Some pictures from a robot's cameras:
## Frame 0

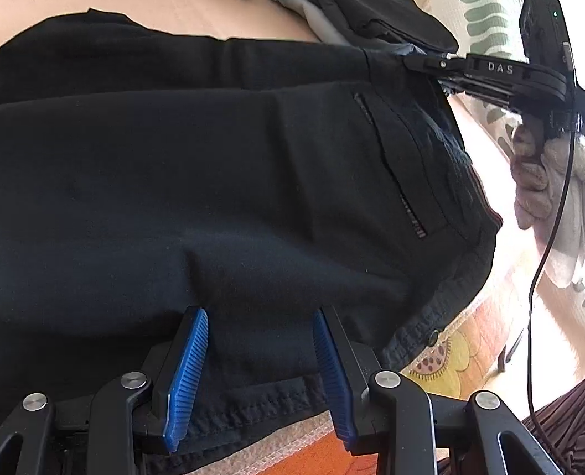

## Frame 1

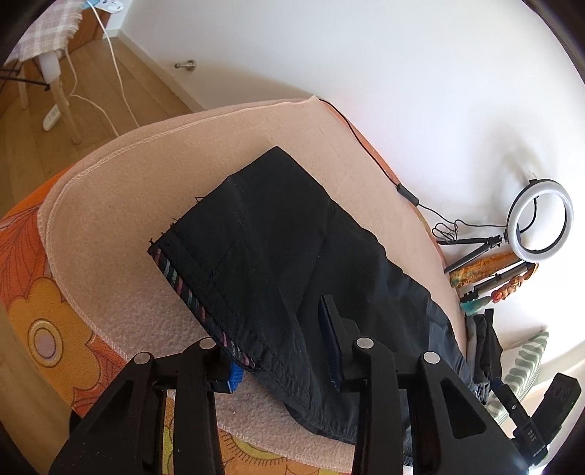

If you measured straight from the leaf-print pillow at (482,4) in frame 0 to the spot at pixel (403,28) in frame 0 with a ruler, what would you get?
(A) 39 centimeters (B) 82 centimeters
A
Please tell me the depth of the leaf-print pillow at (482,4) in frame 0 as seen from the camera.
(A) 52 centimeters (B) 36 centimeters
A
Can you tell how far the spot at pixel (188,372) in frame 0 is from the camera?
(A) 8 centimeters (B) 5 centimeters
A
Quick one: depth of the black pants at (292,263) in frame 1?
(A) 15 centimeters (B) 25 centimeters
A
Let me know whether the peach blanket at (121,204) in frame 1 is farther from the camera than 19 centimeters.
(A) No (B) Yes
A
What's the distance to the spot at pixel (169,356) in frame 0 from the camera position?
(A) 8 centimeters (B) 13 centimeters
A
